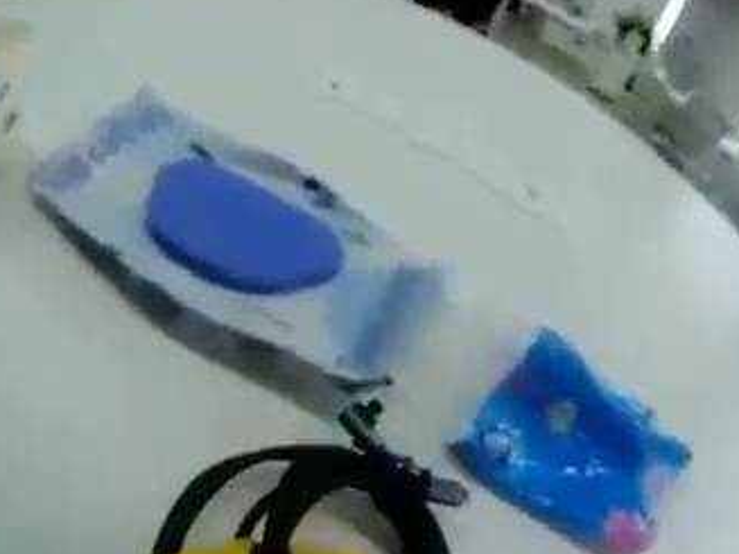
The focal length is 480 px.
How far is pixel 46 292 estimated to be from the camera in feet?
0.58

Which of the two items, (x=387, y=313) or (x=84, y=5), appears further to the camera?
(x=84, y=5)

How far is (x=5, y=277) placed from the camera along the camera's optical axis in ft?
0.56

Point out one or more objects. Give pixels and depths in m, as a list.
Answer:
- blue packet (572, 444): 0.214 m

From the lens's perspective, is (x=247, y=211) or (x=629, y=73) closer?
(x=247, y=211)

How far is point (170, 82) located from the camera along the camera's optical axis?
329mm

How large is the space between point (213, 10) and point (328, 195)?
0.36 metres

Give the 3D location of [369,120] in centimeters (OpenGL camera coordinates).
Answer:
(0.4, 12.8, -38.2)

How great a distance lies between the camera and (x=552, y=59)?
7.785 ft

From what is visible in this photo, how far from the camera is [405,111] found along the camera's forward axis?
1.381 ft

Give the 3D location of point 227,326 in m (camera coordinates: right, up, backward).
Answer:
(-0.056, -0.019, -0.182)

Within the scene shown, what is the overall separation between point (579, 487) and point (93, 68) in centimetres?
43.2

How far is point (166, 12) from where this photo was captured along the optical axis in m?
0.44

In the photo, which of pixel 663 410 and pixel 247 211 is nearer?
pixel 247 211

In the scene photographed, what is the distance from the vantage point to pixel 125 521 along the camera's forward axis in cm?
13.1

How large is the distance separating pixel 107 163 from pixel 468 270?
220 mm

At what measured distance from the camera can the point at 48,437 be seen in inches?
5.40

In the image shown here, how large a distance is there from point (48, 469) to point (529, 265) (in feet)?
1.01
